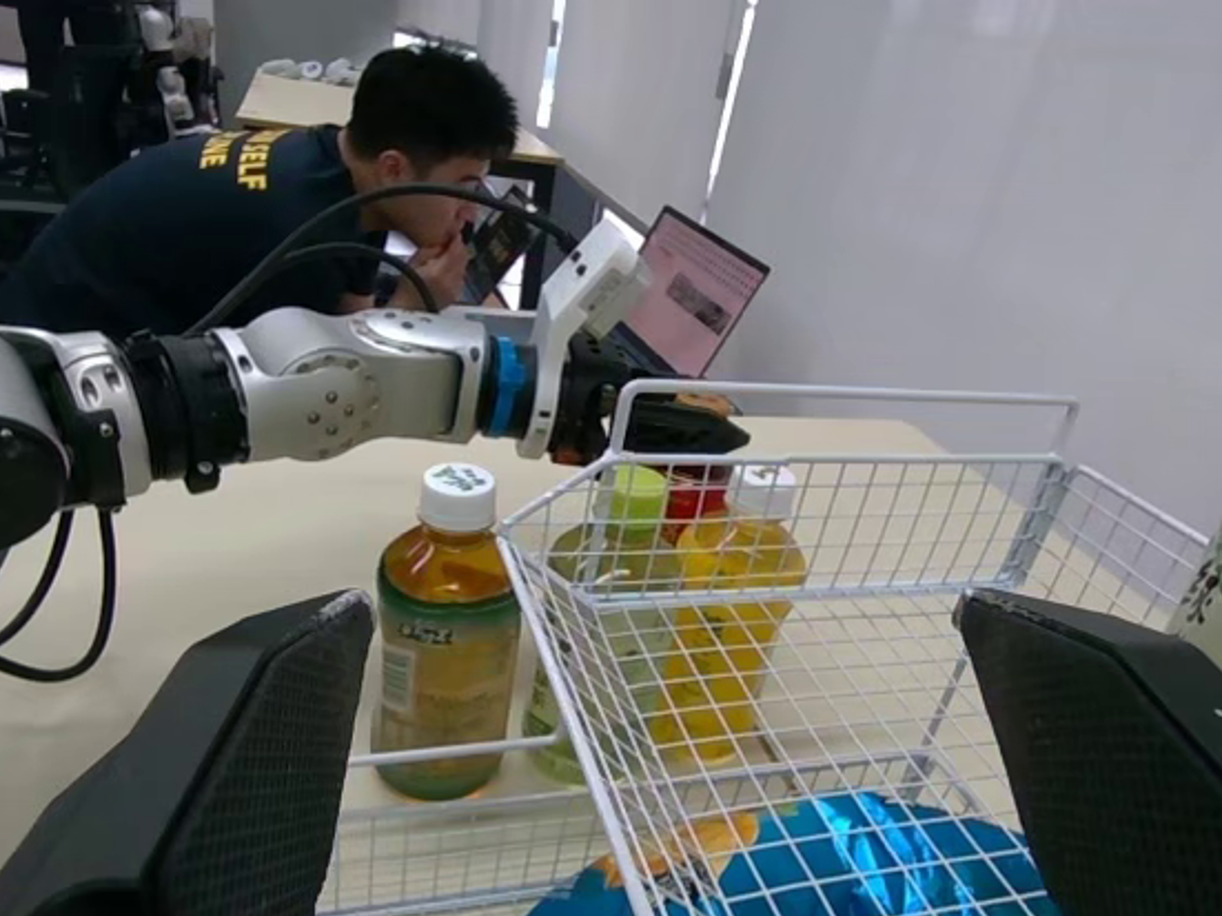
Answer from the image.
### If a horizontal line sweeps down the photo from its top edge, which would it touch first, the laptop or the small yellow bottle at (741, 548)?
the laptop

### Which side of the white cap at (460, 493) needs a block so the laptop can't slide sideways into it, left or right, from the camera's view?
right

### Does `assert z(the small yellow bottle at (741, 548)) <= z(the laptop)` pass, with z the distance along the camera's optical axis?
yes

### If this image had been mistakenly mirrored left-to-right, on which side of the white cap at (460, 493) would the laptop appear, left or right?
left

